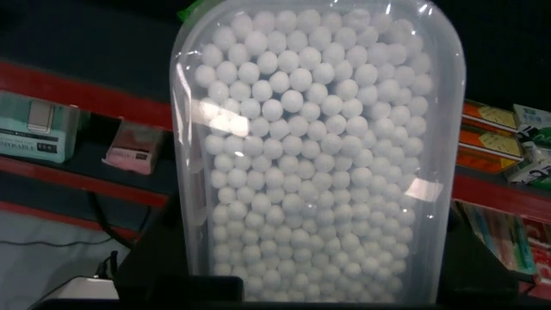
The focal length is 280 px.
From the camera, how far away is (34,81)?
0.381 meters

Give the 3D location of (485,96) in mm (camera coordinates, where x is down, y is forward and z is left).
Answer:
(-93, 452, -342)

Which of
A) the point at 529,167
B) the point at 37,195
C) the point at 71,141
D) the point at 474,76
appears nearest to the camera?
the point at 529,167

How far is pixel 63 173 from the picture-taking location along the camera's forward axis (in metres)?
0.721

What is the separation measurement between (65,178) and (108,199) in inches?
14.24

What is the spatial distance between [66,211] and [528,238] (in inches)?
57.97

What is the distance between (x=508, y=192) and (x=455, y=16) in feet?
0.987

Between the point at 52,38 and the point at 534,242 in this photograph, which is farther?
the point at 534,242

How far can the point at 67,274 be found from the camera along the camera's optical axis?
1.118 meters

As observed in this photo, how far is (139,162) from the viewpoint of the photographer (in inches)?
28.67

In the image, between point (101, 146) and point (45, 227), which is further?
point (45, 227)

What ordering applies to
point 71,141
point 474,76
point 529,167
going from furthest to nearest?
1. point 71,141
2. point 474,76
3. point 529,167

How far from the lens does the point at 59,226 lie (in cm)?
116.8

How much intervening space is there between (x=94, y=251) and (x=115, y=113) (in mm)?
1004

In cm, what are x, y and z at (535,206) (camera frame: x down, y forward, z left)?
(7.2, 40.5, -37.6)

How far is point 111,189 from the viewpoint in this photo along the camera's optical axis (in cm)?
73.9

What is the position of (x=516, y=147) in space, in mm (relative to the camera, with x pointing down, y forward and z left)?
(-10, 370, -320)

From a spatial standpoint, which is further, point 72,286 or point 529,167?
point 72,286

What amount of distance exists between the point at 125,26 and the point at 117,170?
0.429 meters

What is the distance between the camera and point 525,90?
0.463 m

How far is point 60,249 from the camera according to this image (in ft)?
3.754

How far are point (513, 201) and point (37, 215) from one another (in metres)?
1.404

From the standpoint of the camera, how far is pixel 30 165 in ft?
2.340
